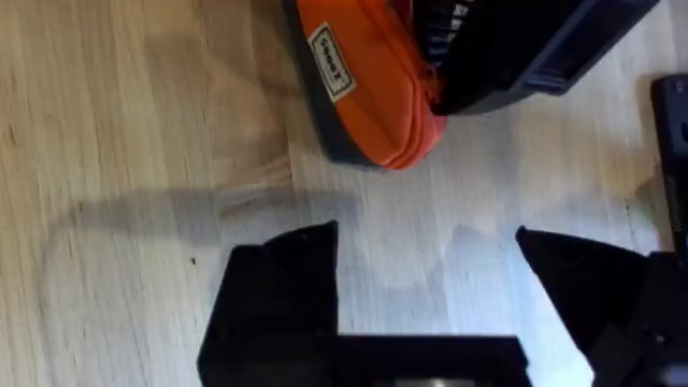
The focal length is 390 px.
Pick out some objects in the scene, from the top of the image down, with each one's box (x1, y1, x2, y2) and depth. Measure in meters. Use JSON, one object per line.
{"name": "orange pencil case", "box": [284, 0, 446, 170], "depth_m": 0.201}
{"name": "black plastic device", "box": [414, 0, 659, 115], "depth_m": 0.148}
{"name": "black plastic device", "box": [651, 74, 688, 264], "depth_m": 0.305}

